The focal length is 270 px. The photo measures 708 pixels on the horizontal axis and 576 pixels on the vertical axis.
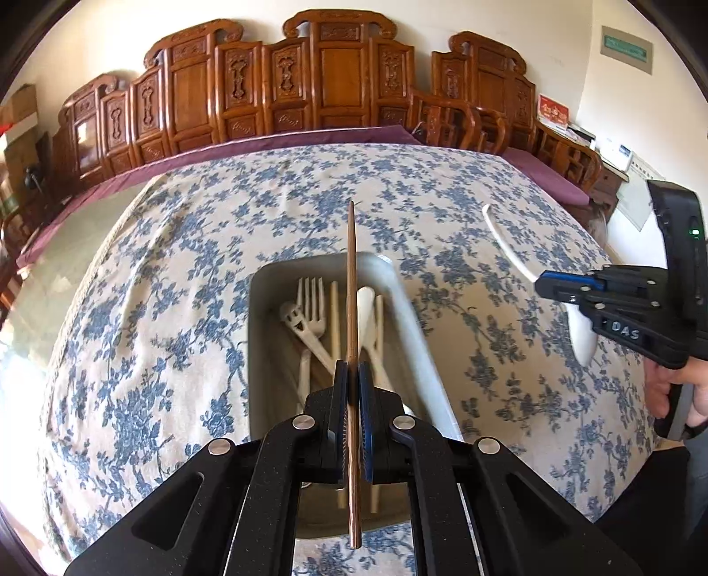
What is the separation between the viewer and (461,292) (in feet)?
0.947

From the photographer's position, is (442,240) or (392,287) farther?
(442,240)

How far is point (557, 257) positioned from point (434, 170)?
0.308 metres

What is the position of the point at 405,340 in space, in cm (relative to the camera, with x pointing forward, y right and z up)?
(22.2, 4.3, -3.2)

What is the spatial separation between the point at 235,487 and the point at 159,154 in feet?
4.881

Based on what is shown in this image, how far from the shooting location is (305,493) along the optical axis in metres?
0.158

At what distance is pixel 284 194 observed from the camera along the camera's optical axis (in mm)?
410

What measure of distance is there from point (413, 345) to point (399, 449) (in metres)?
0.134

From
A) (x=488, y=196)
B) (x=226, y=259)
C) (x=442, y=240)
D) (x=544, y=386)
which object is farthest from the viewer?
(x=488, y=196)

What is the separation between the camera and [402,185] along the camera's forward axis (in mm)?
449

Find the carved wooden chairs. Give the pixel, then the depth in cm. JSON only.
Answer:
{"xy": [341, 75], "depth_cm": 91.6}

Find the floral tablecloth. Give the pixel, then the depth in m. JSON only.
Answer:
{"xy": [146, 337], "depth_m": 0.229}

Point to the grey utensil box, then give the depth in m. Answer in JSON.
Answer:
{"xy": [261, 355], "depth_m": 0.203}

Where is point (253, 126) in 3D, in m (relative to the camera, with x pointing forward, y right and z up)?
(0.993, -0.455, 0.798)

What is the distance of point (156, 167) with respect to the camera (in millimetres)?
864

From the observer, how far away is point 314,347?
0.220 m

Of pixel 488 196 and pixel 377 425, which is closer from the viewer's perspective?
pixel 377 425

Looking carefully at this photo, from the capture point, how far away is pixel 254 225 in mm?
351

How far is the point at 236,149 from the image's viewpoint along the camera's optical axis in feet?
2.977

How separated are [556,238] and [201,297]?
567 mm
